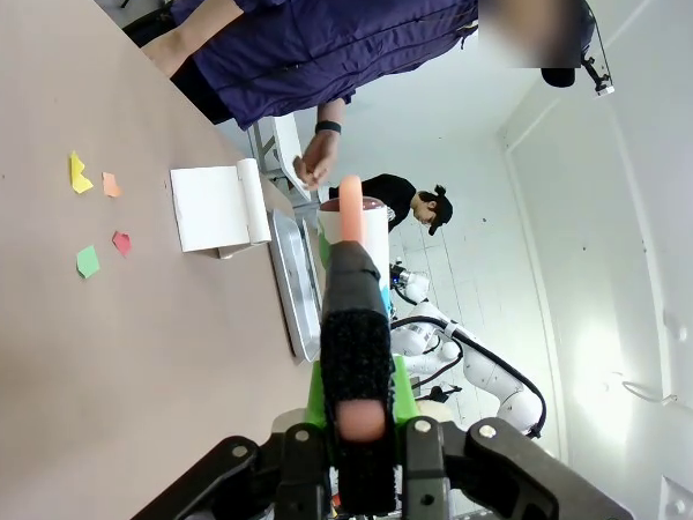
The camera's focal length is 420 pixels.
### Along the viewing direction, how far away is the pink lint roller at (355, 326) in cm? Just the number.
10.0

### Figure out whether the table at (37, 348) or the scraps at (121, 243) is nearer the camera.
table

### Identify the one closer to the camera: the point at (433, 87) or the point at (153, 239).
point at (153, 239)

### Quick sanity check: the point at (198, 35) more than 28cm out from the camera? Write 1 for yes and 0 for no.
1

